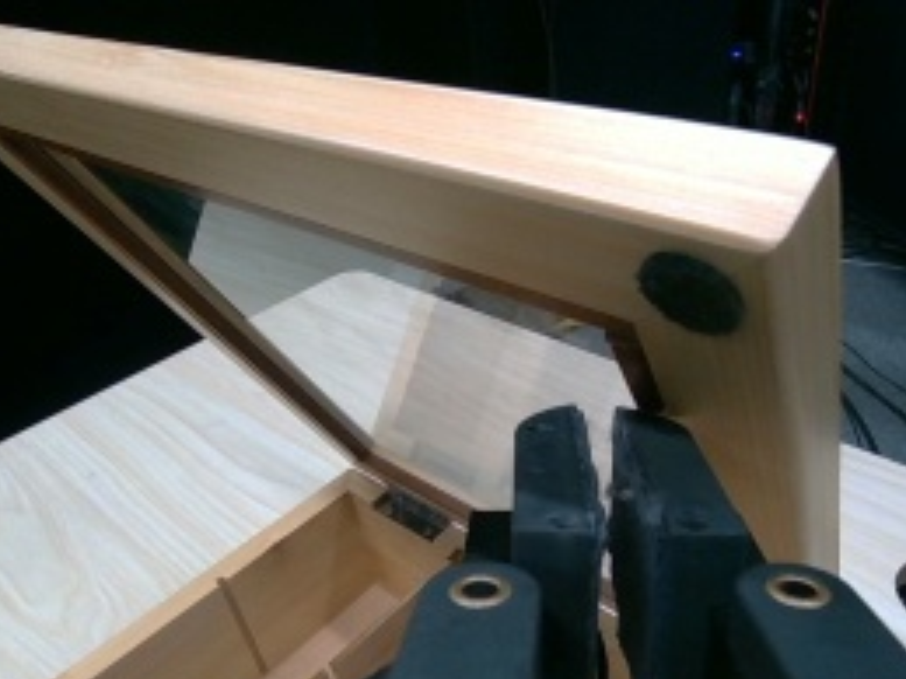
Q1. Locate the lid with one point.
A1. (369, 159)

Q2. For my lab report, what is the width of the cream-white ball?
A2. Not visible

